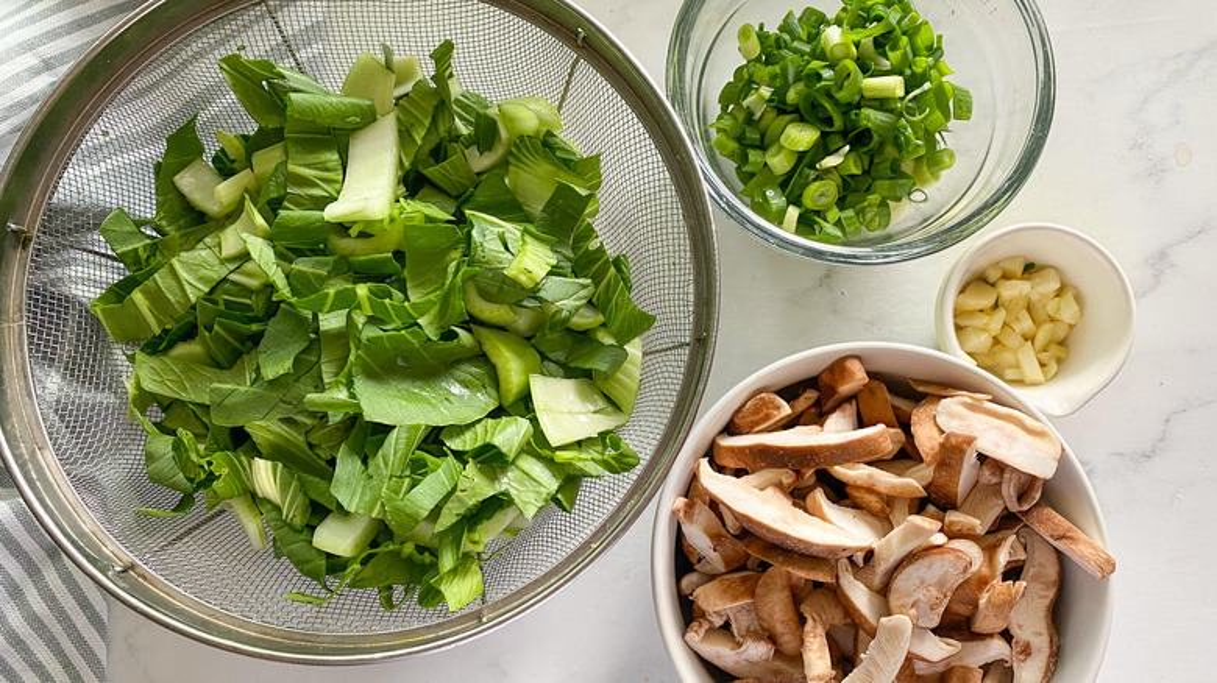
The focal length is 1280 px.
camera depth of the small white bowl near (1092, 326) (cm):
45.8
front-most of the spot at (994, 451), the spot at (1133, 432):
spot at (994, 451)
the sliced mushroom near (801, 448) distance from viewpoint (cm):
40.1
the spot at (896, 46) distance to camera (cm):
44.1
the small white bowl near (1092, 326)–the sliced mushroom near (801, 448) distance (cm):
13.3
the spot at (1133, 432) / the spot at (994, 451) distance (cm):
11.3
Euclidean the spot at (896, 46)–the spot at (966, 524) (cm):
16.5
